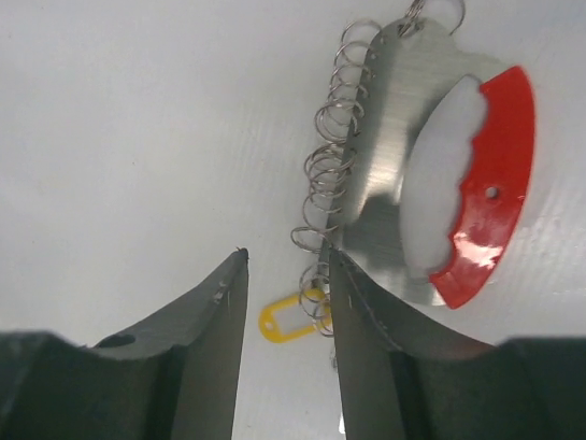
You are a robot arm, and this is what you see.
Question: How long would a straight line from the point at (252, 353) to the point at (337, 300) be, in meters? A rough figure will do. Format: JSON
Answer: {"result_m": 0.14}

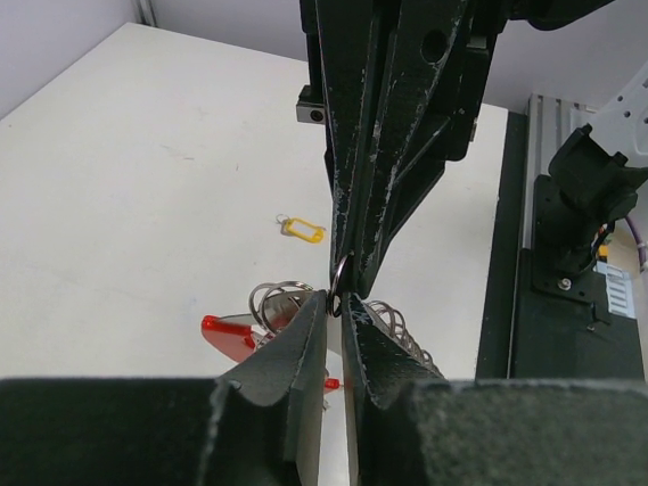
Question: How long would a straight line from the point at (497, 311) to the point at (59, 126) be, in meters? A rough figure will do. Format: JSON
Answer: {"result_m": 0.63}

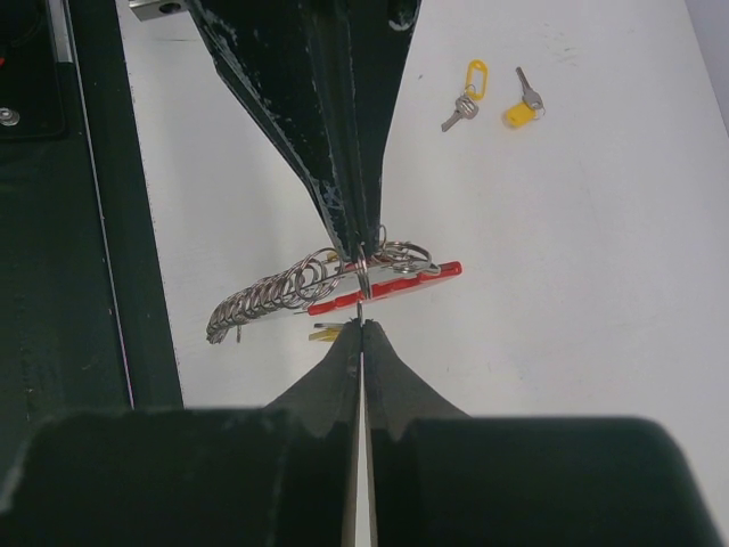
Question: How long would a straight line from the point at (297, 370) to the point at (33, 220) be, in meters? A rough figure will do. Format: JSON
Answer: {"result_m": 0.23}

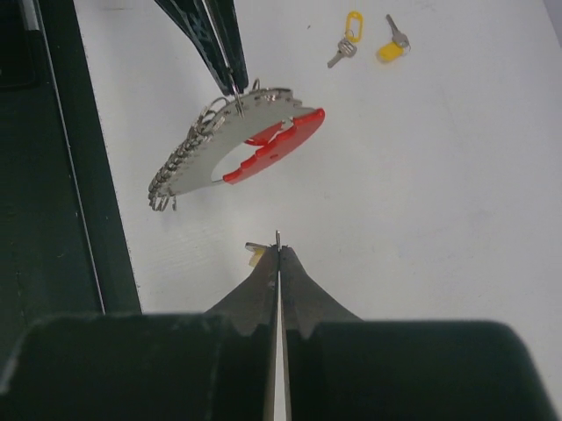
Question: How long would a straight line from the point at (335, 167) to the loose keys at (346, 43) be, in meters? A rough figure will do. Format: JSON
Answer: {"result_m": 0.17}

